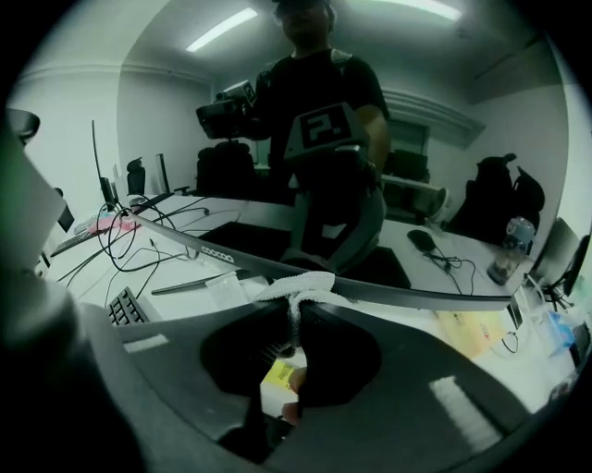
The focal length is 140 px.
- depth reading for pixel column 257, row 154: 8.7 feet
- estimated depth of pixel column 185, row 123: 6.9 feet
- pixel column 264, row 173 observed depth: 8.8 feet
- pixel column 192, row 127 z distance from camera: 7.6 feet
- pixel column 256, row 160 depth from viewpoint: 8.9 feet
- range to pixel column 181, row 138: 7.5 feet
- camera depth of pixel column 406, row 135: 5.7 feet
